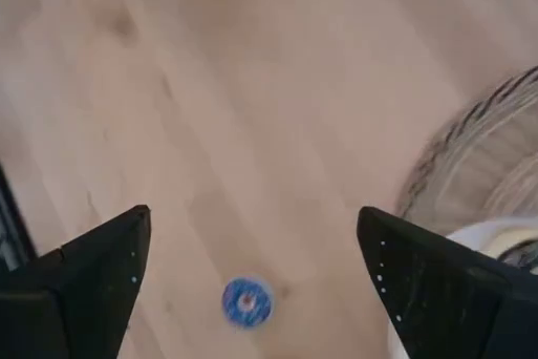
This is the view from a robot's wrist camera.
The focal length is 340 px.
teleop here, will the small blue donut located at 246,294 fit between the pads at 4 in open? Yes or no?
yes
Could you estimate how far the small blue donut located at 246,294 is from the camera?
about 31.8 cm
